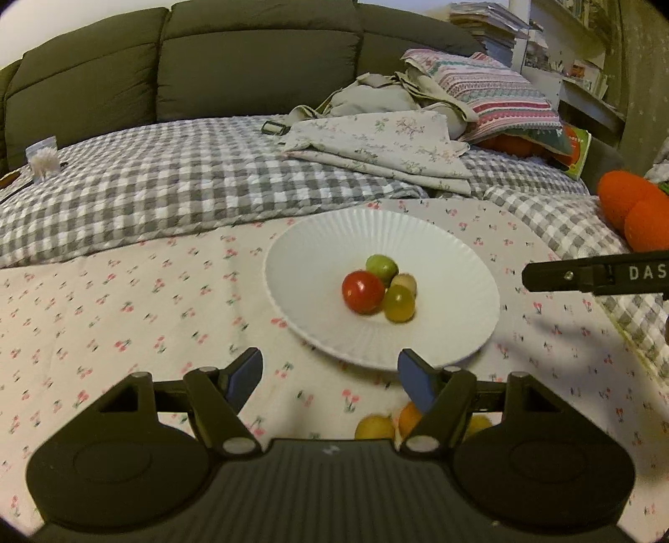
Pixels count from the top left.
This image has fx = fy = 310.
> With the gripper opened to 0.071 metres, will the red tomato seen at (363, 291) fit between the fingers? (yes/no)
yes
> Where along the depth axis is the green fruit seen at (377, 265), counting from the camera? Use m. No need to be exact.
Roughly 0.30 metres from the viewpoint.
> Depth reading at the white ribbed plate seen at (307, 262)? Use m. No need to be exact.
Estimated at 0.30 metres.
